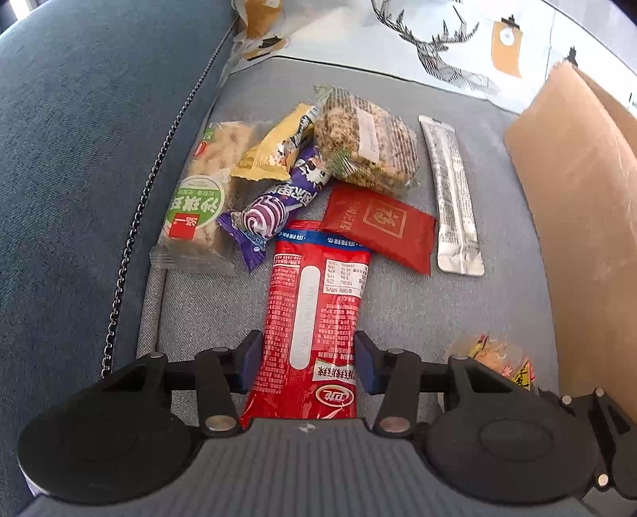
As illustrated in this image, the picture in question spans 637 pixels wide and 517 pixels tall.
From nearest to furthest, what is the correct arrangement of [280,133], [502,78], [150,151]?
[150,151]
[280,133]
[502,78]

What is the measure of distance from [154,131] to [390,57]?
0.308m

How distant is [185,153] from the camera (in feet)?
0.700

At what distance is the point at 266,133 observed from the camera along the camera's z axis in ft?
0.705

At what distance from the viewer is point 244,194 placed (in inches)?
7.61

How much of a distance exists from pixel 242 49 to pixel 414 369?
0.407m

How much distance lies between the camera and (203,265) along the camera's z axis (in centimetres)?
17.9

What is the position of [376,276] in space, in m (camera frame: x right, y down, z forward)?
(0.044, 0.007, 0.191)

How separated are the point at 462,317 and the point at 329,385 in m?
0.104

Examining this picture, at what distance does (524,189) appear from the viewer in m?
0.233

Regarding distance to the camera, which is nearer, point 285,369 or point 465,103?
point 285,369

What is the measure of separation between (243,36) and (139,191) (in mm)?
309

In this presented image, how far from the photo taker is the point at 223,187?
181mm

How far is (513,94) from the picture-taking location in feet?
1.005

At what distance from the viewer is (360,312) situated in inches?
7.15

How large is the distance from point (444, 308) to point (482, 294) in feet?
0.122

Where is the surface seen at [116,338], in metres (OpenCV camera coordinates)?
(-0.107, 0.040, 0.135)

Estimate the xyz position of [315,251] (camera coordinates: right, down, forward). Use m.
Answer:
(0.004, -0.009, 0.182)

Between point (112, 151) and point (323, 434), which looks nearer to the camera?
point (323, 434)

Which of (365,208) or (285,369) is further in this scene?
(365,208)

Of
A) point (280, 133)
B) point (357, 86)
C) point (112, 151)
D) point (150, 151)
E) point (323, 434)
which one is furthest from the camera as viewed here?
point (357, 86)

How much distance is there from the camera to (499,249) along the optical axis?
20.8cm

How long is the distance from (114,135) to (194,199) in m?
0.070
